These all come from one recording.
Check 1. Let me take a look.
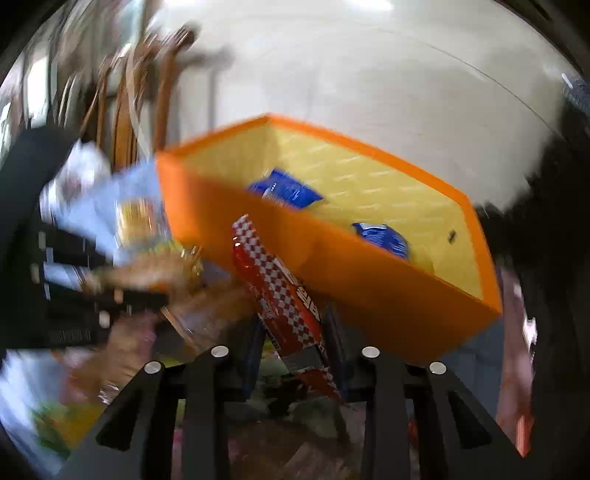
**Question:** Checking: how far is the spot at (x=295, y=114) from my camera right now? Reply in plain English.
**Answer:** 47.9 cm from the camera.

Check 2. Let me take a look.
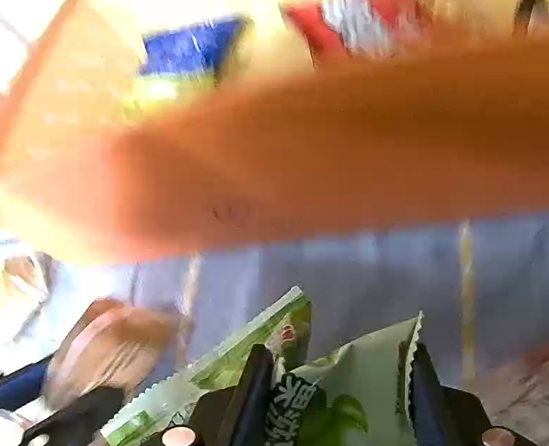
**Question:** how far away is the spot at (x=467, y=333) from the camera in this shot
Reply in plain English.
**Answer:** Approximately 16.8 cm.

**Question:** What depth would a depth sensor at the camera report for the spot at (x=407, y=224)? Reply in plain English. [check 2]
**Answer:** Its depth is about 19.7 cm.

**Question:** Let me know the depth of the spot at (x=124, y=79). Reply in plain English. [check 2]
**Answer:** Looks like 35.4 cm.

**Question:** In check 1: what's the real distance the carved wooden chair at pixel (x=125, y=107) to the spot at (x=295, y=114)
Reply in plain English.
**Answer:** approx 56.3 cm

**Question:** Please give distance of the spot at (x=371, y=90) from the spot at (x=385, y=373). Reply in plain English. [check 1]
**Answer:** Somewhere around 49.2 cm.

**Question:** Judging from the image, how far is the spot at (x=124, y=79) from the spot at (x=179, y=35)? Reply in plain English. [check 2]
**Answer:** 6.4 cm or so.

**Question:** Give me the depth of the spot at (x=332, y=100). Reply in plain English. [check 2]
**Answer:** The spot at (x=332, y=100) sits about 12.7 cm away.

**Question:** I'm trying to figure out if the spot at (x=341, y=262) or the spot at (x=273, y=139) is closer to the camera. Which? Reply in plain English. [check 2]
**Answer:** The spot at (x=273, y=139), I think.

